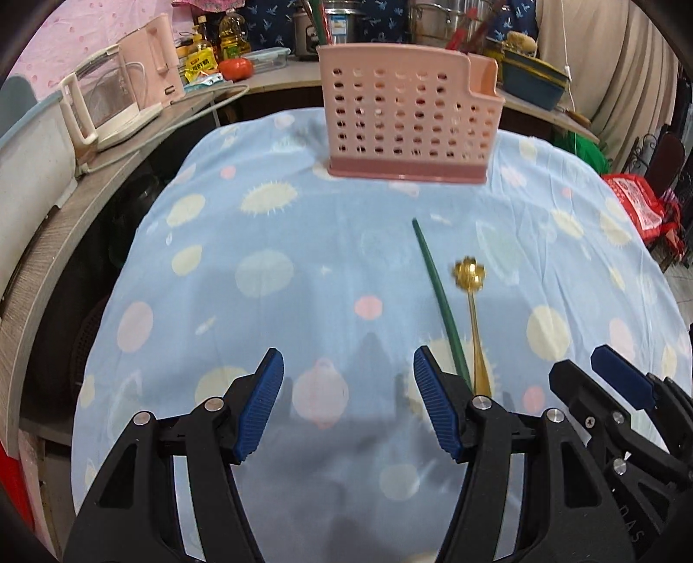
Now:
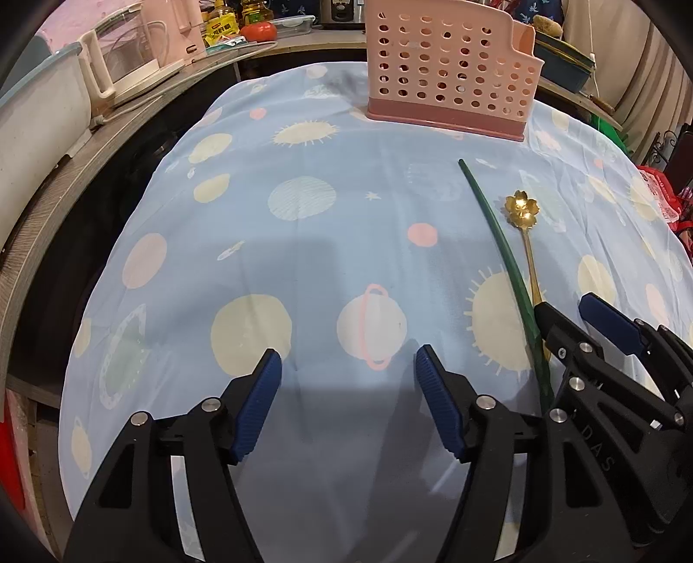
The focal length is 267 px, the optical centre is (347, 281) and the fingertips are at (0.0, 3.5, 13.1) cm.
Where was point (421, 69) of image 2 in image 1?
[377, 124]
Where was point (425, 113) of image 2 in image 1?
[384, 167]
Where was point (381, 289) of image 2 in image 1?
[328, 362]
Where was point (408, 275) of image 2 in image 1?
[352, 348]
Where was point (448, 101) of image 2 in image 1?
[405, 153]
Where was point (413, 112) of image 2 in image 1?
[372, 168]
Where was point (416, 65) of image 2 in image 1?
[372, 121]
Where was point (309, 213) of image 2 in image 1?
[270, 289]
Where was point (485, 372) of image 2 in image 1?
[418, 429]
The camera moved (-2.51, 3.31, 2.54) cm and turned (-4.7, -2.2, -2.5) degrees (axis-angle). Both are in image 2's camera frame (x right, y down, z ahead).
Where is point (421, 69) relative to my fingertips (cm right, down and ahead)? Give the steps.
Match in image 1: (377, 124)
Lens distortion: too large to triangulate
Estimated depth: about 18.9 cm
Right of the camera: about 7.1 cm
Down from the camera: about -20.3 cm
Offset = (right, down, depth) - fingertips = (7.1, -20.3, 18.9) - (0.0, 3.5, 13.1) = (7.1, -23.8, 5.8) cm
If I closed now, would that point be between the fingertips? no
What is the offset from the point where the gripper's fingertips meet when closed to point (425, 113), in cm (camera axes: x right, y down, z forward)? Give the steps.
Match in image 1: (384, 167)
Lens distortion: too large to triangulate
Estimated depth: about 22.6 cm
Right of the camera: about 8.1 cm
Down from the camera: about -17.2 cm
Offset = (right, down, depth) - fingertips = (8.1, -17.2, 22.6) - (0.0, 3.5, 13.1) = (8.1, -20.7, 9.5) cm
If I closed now, would that point be between the fingertips? no
